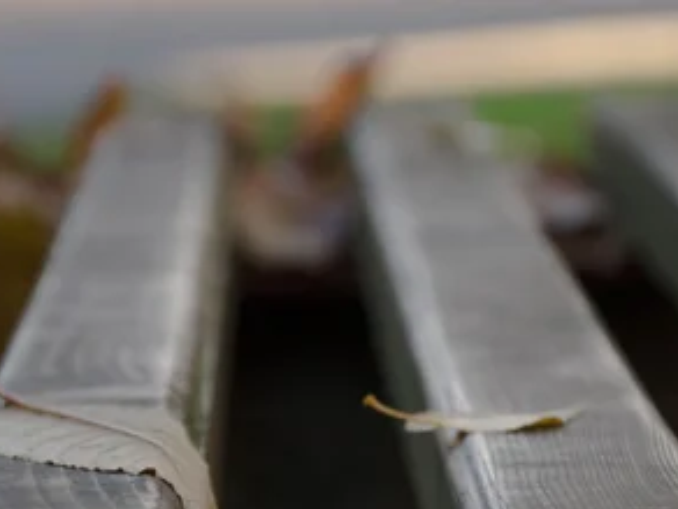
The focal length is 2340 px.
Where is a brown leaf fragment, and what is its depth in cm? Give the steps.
Pixel: (472, 419)
Edges: (365, 405), (565, 424)
Apparent size = sqrt((565 - 365)**2 + (424 - 405)**2) = 201 px
Physical size ~ 4.5 cm
Depth = focal length * physical size / apparent size = 2340 * 4.5 / 201 = 52.4 cm
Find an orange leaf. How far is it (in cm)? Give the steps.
Pixel: (337, 105)
Edges: (300, 159), (381, 45)
Apparent size = sqrt((381 - 300)**2 + (159 - 45)**2) = 140 px
Physical size ~ 5.5 cm
Depth = focal length * physical size / apparent size = 2340 * 5.5 / 140 = 91.9 cm
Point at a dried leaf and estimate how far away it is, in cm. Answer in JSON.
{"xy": [103, 449], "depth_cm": 51.3}
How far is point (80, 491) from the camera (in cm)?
49.7
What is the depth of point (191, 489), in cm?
51.0
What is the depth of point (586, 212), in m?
0.870
